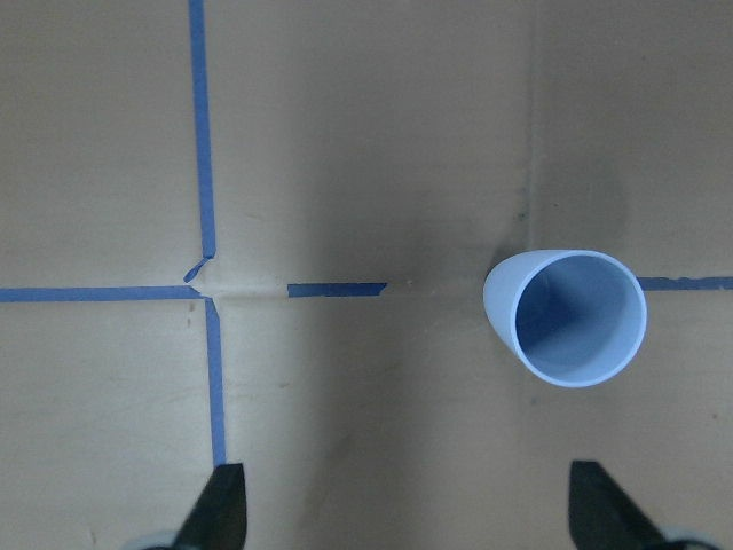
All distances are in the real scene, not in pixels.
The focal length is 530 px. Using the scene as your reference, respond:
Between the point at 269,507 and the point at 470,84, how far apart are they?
35.5 centimetres

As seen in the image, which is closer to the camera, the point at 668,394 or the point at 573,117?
the point at 573,117

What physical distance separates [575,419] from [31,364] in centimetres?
41.7

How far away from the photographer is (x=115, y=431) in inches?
15.83

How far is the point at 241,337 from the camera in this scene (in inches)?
15.64

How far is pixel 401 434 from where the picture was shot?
0.413m

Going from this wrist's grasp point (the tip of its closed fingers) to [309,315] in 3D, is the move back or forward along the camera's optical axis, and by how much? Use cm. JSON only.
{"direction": "forward", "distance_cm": 23.7}

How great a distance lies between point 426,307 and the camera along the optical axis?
0.401m

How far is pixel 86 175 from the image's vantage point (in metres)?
0.376

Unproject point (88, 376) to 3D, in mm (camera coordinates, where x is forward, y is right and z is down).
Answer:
(396, -211, 76)

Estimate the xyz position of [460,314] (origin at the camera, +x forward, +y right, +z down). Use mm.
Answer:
(403, 68, 31)

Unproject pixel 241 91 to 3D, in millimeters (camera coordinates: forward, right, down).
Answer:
(374, -92, -129)

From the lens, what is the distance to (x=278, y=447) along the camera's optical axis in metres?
0.410

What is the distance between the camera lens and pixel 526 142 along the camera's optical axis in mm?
388

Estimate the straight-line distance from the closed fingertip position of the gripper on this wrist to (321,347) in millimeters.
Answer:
246

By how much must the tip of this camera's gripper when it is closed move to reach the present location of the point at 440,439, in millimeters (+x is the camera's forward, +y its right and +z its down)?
(255, 42, 71)

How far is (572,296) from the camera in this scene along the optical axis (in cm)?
37.7

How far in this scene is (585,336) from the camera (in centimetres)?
34.9

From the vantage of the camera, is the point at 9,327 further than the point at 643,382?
No

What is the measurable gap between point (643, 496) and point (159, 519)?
38.7 centimetres

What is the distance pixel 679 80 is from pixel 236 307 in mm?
366

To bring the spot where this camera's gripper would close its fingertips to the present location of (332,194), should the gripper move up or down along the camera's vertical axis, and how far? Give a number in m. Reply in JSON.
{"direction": "up", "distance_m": 0.117}

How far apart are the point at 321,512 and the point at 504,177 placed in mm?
296

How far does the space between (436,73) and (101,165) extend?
0.812 ft

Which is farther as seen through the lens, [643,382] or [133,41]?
[643,382]
